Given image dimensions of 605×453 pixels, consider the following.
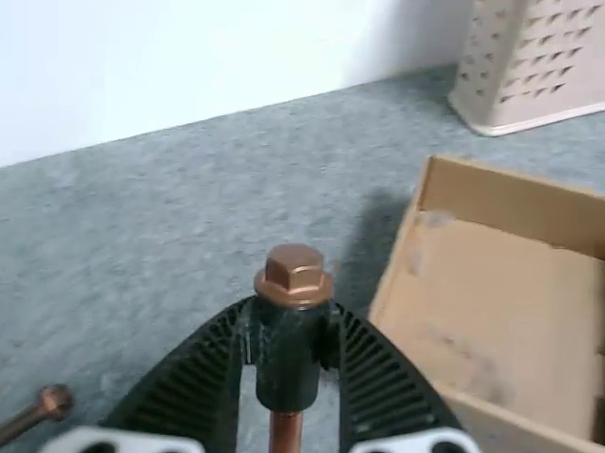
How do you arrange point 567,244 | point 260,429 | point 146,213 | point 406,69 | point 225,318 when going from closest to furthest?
1. point 225,318
2. point 260,429
3. point 567,244
4. point 146,213
5. point 406,69

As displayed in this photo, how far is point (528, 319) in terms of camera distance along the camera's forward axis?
0.844ft

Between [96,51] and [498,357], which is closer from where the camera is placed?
[498,357]

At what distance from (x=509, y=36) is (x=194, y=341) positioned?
0.318m

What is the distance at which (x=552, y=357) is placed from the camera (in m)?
0.241

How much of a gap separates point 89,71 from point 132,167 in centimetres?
8.1

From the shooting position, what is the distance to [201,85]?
387 millimetres

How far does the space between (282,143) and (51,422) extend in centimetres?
26.1

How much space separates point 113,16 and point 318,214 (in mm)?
214

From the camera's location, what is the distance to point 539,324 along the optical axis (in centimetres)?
25.4

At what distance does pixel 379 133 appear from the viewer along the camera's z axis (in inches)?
15.11

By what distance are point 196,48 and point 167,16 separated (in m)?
0.032

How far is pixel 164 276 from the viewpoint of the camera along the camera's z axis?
29.7 cm

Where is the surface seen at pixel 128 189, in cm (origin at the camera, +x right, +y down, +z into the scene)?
(-14.2, -3.0, 35.6)

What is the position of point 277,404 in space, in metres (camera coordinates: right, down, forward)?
(-0.007, 0.051, 0.123)

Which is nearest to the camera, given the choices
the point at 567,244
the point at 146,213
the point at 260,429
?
the point at 260,429

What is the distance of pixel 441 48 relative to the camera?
430 mm

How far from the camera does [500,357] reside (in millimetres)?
243

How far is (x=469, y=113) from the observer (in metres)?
0.386

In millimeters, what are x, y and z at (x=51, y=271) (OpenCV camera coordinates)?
(-175, 31, 307)

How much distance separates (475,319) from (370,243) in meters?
0.085

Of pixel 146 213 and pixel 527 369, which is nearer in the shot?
pixel 527 369

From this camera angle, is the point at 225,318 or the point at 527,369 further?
the point at 527,369
